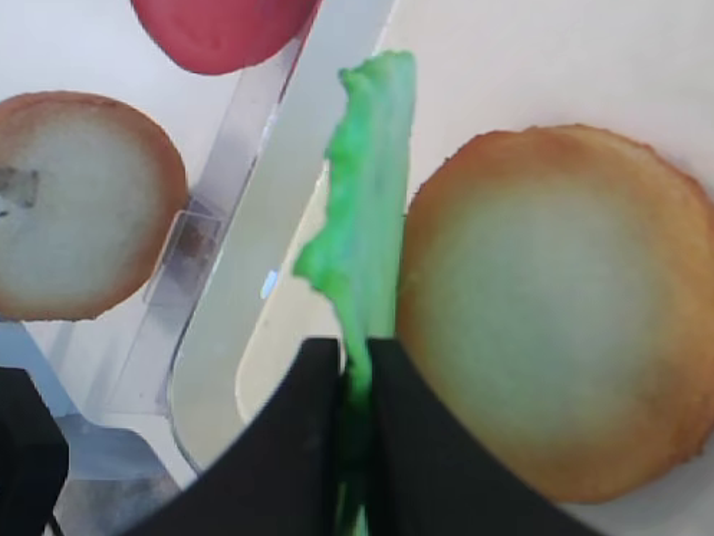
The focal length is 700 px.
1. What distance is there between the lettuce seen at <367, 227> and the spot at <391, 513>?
approx. 5.5 centimetres
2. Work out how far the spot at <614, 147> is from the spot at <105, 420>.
approx. 26.0 centimetres
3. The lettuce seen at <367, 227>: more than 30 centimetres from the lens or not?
nope
